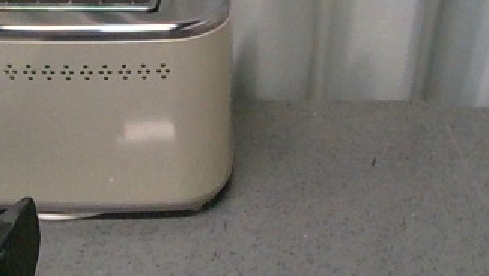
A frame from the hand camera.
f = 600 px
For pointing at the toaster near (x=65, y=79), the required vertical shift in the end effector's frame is down.
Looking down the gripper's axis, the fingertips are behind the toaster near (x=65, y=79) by 0.290 meters.
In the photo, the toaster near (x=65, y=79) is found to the left of the gripper.
